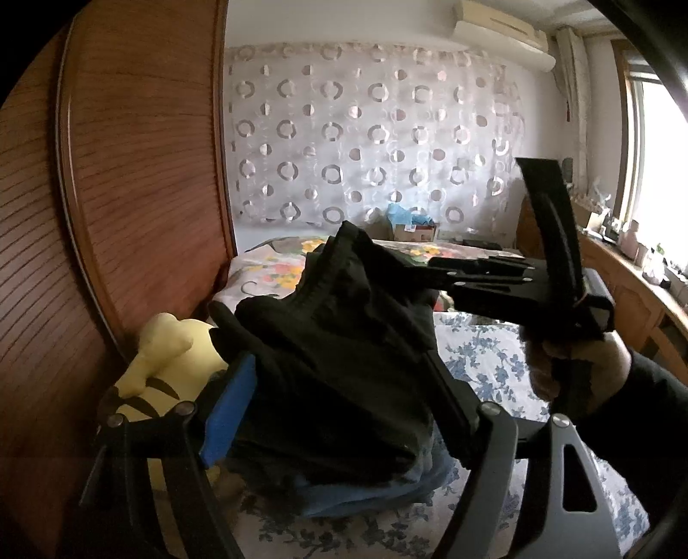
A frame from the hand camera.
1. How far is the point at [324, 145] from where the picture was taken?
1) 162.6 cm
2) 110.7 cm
1
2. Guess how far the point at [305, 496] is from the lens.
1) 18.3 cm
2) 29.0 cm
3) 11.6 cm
3
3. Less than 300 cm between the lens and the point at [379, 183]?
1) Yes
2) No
1
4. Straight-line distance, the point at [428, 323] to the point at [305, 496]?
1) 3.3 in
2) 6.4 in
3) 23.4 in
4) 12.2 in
2
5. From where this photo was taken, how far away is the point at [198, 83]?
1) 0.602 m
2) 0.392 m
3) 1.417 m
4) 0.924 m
1
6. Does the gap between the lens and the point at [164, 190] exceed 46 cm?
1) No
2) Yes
2
